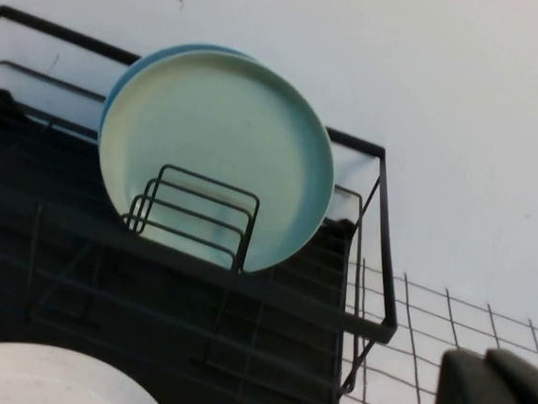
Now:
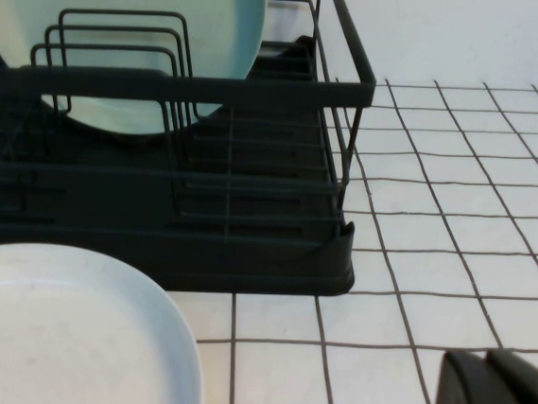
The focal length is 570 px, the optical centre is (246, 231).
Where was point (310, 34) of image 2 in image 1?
[353, 221]
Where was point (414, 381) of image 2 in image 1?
out of view
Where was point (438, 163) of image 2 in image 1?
[430, 371]
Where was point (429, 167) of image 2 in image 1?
[421, 373]
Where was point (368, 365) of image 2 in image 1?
out of view
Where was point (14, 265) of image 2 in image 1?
[62, 367]
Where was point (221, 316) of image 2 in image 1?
out of view
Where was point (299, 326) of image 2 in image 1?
out of view
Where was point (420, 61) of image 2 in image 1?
[438, 270]
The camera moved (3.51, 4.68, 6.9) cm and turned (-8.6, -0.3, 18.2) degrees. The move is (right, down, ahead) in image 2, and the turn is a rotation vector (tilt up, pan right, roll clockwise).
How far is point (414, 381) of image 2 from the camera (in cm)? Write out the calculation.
In image 1: out of view, so can't triangulate
Estimated depth ≈ 31.8 cm
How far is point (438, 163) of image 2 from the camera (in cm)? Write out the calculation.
In image 1: (430, 371)
Lens distortion: small
With the camera's turn undone = (430, 371) rotated by (8.6, 0.3, -18.2) degrees = (451, 221)
Disparity in y = 221 - 163 = 58 px
Pixels from centre = 221 - 231 = -10 px
Depth = (focal length · move down - pixels from centre · move ahead) / disparity = (570 · 4.68 - (-10) · 6.9) / 58 = (2667.6 - (-69)) / 58 = 2736.6 / 58 = 47.2 cm
